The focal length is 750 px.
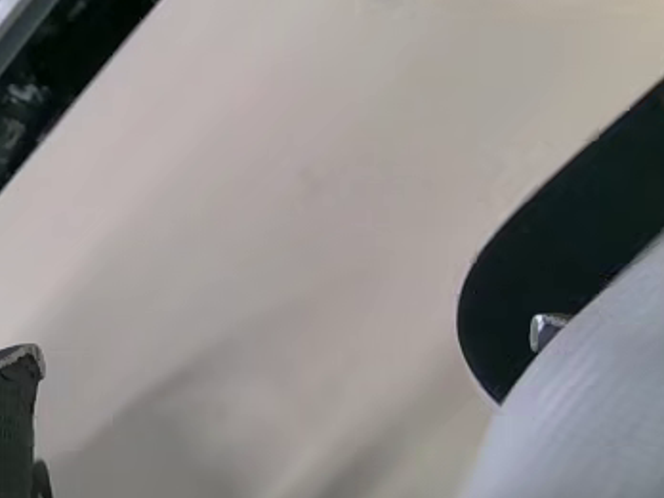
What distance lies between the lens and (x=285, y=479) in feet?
0.787

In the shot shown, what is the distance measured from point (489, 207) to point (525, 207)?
0.035m

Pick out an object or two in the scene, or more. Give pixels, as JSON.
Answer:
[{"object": "strap", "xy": [651, 411]}]

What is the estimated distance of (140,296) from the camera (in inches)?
14.02

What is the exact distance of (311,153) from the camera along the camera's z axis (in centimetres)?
33.2

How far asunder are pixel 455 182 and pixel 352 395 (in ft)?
0.272

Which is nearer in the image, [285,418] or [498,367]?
[498,367]

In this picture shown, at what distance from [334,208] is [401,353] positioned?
0.081 meters

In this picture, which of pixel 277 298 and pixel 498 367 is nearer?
pixel 498 367

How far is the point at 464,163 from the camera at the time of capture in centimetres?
27.0

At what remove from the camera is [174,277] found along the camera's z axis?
34.5 cm

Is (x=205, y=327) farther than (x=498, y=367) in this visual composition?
Yes

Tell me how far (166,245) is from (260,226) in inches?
2.62

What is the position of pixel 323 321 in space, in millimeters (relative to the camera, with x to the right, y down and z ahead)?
(-4, 27, 269)

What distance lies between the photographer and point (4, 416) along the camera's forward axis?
0.276 feet

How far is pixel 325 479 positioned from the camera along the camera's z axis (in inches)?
9.08

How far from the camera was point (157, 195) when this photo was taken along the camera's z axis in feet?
1.323

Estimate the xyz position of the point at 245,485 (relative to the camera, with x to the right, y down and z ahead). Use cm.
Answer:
(-3.0, 8.1, 24.9)
